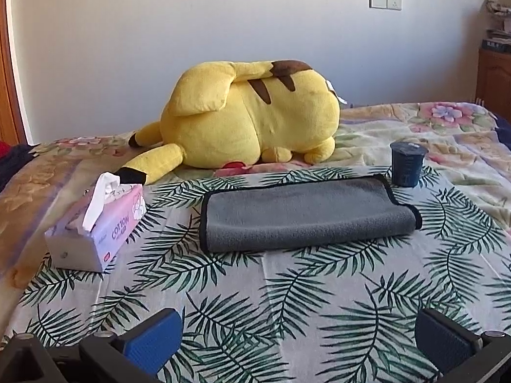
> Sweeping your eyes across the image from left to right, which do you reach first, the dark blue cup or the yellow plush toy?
The yellow plush toy
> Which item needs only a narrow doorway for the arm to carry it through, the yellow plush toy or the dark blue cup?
The dark blue cup
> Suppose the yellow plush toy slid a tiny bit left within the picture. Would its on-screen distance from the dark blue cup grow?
Yes
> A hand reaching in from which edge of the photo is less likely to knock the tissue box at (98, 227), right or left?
Right
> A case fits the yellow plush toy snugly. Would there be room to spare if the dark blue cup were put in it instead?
Yes
